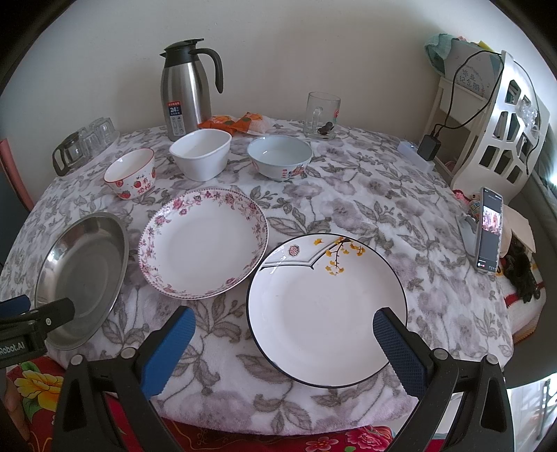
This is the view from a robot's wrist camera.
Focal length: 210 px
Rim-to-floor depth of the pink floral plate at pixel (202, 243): 2.3 centimetres
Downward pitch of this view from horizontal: 49 degrees
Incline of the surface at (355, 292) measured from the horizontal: 4 degrees
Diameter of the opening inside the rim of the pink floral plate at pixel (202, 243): 16.9 centimetres
